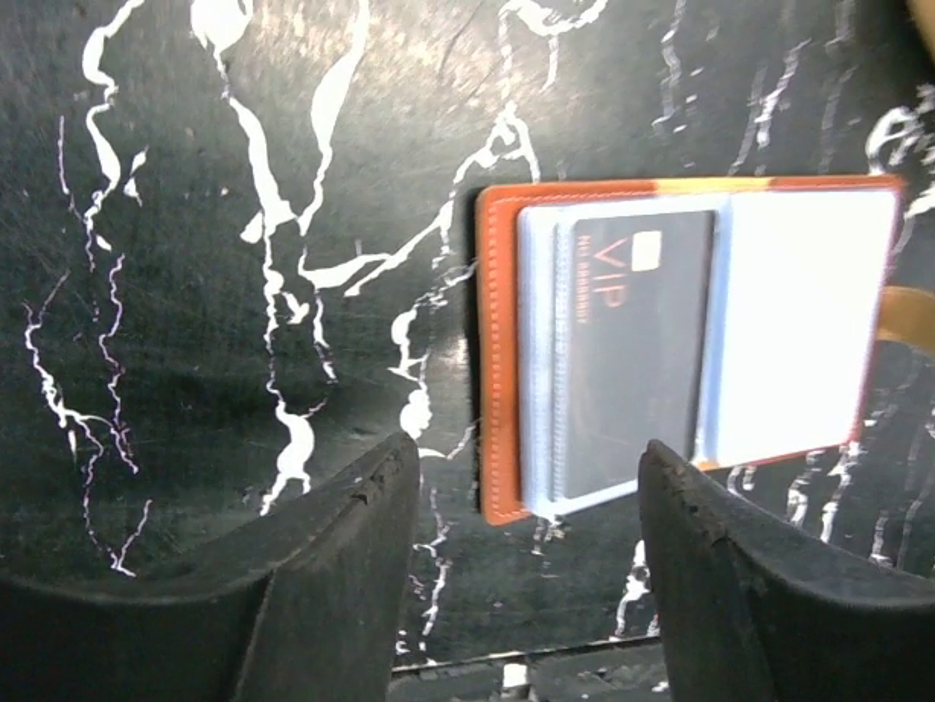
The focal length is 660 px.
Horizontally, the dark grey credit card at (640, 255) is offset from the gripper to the right.
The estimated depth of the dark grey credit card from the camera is 18.9 cm.
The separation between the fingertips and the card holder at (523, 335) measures 4.6 cm.
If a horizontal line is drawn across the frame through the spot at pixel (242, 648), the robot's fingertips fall above it.
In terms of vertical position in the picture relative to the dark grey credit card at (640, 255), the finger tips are further down.
